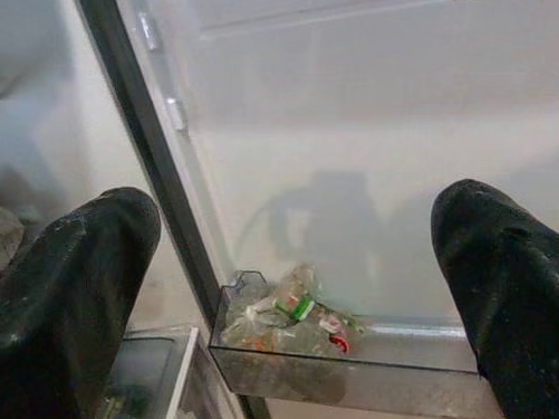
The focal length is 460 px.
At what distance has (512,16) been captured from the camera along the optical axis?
337 millimetres

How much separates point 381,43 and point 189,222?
0.943ft

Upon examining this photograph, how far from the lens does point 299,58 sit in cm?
39.0

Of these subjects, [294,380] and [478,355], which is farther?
[294,380]

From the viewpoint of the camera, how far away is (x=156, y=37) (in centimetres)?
39.9

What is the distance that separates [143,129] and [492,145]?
336 mm

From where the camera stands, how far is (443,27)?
351 mm

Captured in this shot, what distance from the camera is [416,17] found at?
35.1 cm

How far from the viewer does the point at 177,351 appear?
2.114 ft

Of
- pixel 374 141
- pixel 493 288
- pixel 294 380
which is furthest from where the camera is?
pixel 294 380

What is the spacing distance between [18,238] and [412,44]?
47.5 centimetres

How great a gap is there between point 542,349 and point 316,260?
0.465 meters

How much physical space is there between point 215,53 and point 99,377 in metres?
0.371

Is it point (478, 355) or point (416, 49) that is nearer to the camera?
point (478, 355)

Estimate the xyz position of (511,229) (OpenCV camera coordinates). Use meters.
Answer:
(0.039, 0.003, 0.077)

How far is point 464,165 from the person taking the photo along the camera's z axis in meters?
0.419

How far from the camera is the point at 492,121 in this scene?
0.388m

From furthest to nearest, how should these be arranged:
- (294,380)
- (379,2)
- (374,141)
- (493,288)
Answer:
(294,380), (374,141), (379,2), (493,288)

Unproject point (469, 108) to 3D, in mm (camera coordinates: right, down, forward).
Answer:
(163, -87, 386)

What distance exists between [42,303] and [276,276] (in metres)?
0.503

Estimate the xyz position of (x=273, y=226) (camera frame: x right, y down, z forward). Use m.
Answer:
(-0.006, 0.018, 0.512)

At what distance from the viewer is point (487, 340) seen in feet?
0.263
